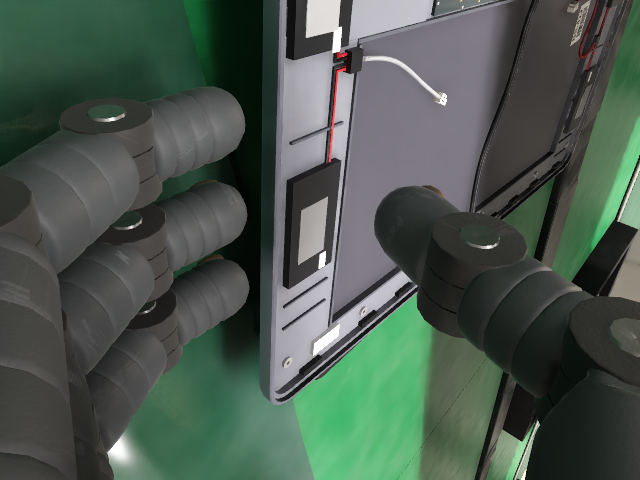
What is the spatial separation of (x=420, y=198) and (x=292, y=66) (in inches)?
1.81

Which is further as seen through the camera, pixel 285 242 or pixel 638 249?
pixel 638 249

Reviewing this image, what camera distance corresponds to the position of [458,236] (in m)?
0.113

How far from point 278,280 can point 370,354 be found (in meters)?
0.171

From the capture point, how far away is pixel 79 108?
10.1cm

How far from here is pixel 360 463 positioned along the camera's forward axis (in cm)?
40.7

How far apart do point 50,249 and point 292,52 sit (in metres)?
0.076

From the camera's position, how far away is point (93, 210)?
0.087m

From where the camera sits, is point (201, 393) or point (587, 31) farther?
point (587, 31)

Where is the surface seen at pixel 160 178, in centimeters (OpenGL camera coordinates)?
(-3.1, 1.2, -10.8)

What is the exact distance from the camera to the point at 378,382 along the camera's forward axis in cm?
36.2

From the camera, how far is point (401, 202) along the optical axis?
0.126 meters

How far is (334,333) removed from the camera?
21.7 cm

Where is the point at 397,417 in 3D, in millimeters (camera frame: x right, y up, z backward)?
(60, -138, -431)

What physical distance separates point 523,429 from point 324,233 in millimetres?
853

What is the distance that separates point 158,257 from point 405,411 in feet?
1.205

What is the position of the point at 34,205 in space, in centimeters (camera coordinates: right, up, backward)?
(-3.9, 0.5, -7.6)

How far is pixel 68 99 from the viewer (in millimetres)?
121

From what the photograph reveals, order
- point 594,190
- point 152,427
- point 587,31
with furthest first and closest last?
1. point 594,190
2. point 587,31
3. point 152,427

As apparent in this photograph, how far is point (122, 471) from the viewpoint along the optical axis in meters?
0.192

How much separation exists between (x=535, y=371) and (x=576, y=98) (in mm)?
295

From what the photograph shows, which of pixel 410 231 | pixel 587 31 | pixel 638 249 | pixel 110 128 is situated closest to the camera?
pixel 110 128

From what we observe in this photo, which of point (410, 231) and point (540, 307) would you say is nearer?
point (540, 307)
